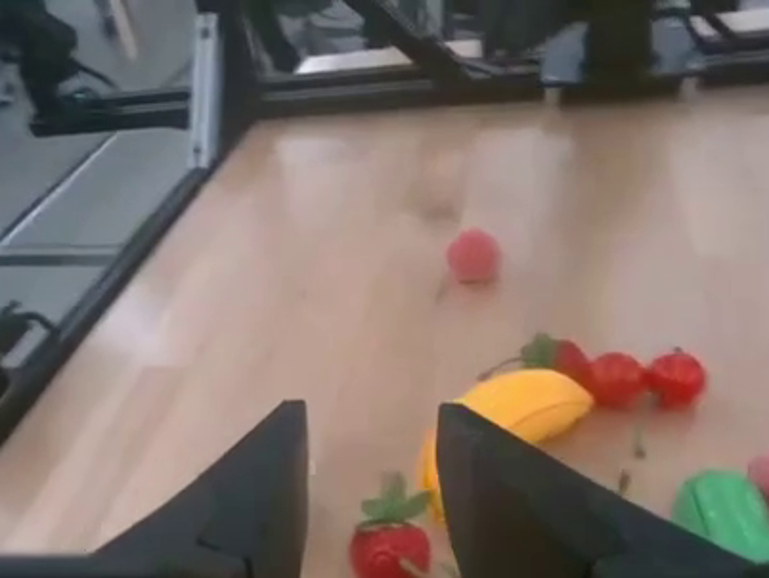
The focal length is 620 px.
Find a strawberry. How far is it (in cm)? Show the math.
Position in the image: (389, 544)
Opposite edges: (351, 548), (429, 548)
Size in the image = 429 - 351 = 78 px
Real size ~ 3.0 cm
Distance from the camera = focal length * real size / size in the image = 620 * 3.0 / 78 = 23.8 cm
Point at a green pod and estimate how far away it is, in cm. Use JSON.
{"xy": [722, 510], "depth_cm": 22.5}
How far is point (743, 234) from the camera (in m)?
0.379
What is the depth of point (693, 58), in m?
0.523
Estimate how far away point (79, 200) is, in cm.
265.1
